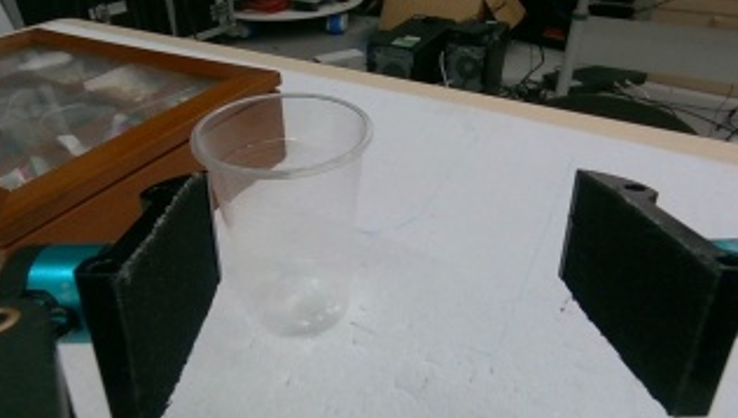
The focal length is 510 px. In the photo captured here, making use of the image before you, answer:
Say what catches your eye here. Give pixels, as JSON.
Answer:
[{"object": "clear cup", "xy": [281, 211]}]

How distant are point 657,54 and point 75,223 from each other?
179.7 cm

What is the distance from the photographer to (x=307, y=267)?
0.675 ft

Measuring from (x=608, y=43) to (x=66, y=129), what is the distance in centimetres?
171.7

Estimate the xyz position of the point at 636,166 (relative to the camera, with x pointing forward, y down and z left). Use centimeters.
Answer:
(36.3, -2.9, -18.7)

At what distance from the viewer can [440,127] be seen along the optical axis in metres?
0.412

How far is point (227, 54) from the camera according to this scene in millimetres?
585

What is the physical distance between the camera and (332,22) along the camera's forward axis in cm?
298.5

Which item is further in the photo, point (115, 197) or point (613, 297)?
point (115, 197)

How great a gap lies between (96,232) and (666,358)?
237mm

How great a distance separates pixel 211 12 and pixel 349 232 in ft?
9.223

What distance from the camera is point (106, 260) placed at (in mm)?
76

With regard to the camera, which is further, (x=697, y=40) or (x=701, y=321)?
(x=697, y=40)

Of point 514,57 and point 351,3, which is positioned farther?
point 351,3

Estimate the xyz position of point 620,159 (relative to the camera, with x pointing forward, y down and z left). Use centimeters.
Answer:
(37.1, -3.5, -17.9)

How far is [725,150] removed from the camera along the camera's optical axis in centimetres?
40.9

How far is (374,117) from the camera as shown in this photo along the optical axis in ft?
1.395

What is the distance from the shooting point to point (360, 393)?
0.207 m
